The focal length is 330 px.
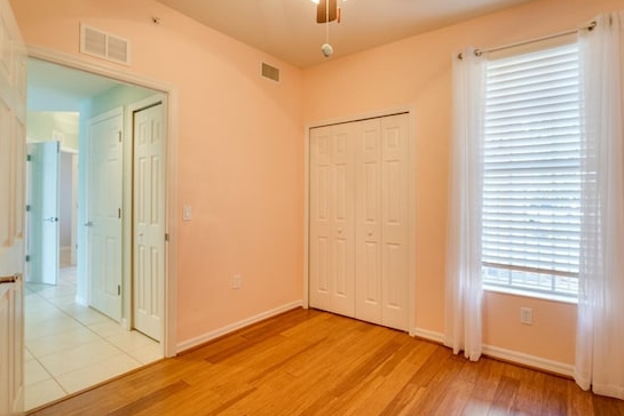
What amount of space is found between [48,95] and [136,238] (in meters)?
2.24

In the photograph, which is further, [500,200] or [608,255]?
[500,200]

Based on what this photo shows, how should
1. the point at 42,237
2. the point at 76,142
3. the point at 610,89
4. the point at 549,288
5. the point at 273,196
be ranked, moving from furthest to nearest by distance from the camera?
the point at 76,142 > the point at 42,237 > the point at 273,196 > the point at 549,288 > the point at 610,89

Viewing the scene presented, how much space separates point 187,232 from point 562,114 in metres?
3.08

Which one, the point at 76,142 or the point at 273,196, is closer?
the point at 273,196

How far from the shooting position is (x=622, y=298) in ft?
6.70

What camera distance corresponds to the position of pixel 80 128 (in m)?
4.22

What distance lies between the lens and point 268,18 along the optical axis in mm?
2784

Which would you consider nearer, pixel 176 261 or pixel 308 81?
pixel 176 261

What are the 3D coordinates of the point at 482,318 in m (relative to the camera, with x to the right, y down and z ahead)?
(1.41, 0.91, 2.68)

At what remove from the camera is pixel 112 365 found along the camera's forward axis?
105 inches

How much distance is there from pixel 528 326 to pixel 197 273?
2.73 m

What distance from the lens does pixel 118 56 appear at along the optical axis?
2.40 m

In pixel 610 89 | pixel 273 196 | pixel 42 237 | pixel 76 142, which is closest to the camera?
pixel 610 89

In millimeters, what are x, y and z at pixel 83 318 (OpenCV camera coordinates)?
(-2428, 1169, 3685)

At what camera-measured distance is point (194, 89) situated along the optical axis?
2.88m

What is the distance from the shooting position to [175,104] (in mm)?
2741

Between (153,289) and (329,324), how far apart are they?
1708 mm

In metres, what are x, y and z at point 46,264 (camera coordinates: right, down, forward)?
(-4.02, 0.85, 5.26)

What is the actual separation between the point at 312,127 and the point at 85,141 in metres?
2.76

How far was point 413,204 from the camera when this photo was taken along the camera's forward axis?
304cm

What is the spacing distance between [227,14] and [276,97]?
103 cm

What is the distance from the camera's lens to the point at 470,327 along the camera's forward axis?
2.63m
